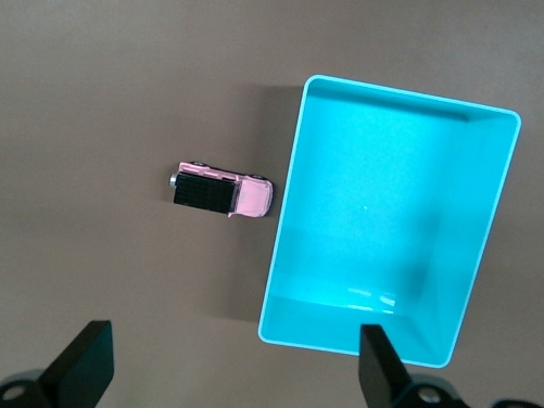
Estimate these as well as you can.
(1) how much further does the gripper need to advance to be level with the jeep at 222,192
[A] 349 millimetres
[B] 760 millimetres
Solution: [A] 349 millimetres
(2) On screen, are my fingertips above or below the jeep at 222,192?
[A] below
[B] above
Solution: [A] below
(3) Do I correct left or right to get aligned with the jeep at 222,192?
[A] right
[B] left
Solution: [B] left
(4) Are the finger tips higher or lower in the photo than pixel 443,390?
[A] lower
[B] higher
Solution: [B] higher
